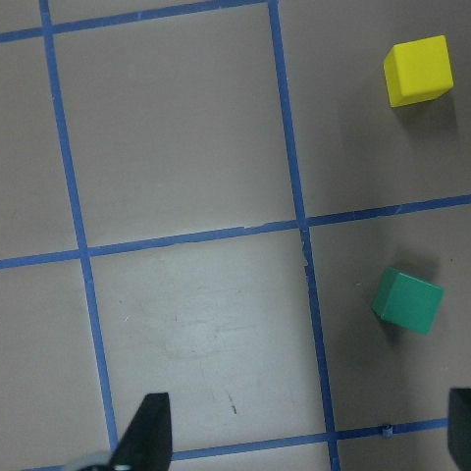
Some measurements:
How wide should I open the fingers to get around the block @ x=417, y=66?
Looks like 6.0 cm.
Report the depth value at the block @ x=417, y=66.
Roughly 42.9 cm.
